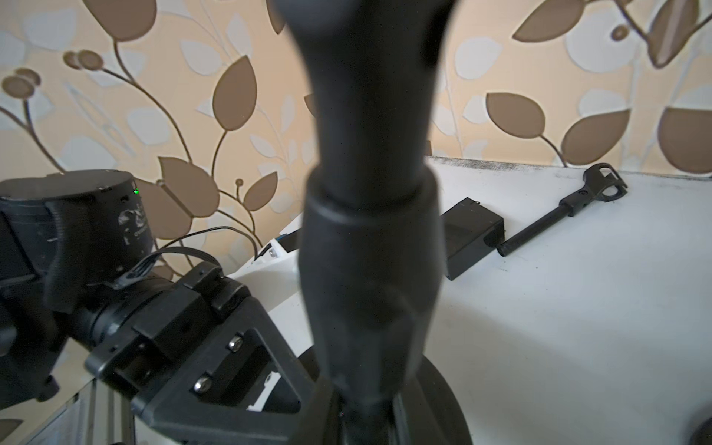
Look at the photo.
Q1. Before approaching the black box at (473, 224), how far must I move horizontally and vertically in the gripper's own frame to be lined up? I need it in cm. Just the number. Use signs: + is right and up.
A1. [15.5, -7.8]

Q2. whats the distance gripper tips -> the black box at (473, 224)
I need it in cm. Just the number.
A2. 30.5

